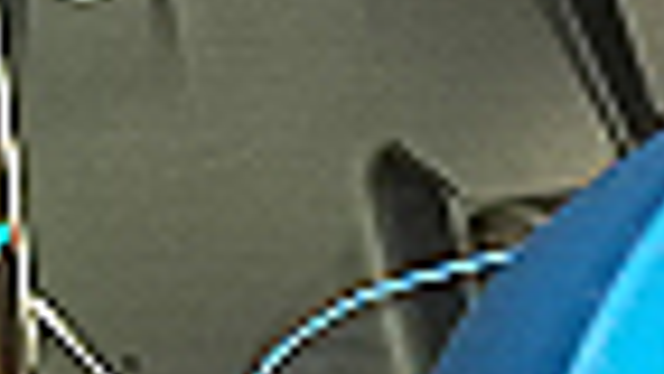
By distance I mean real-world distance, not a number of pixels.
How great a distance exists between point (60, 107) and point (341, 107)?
6.17 inches

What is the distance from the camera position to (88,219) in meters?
0.421

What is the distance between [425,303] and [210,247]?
0.116 meters

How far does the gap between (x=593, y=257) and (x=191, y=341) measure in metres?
0.281

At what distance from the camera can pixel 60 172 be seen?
42.4cm

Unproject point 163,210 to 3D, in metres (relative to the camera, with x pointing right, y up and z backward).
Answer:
(-0.088, -0.012, -0.434)

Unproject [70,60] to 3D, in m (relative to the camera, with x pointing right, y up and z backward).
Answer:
(-0.139, 0.067, -0.440)

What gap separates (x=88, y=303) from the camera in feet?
1.326

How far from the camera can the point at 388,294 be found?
44.4 centimetres

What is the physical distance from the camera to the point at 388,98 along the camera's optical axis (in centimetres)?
50.2

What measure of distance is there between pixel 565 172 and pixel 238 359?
275 millimetres

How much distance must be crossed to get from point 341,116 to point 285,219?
0.241ft

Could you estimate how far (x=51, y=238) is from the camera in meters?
0.411

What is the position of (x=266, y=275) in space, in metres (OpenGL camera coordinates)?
(-0.035, -0.046, -0.439)

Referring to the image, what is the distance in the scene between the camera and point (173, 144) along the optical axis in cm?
44.7

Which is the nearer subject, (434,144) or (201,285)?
(201,285)

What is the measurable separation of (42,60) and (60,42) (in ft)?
0.048

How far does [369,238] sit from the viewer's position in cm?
46.0

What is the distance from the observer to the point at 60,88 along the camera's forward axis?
0.435m
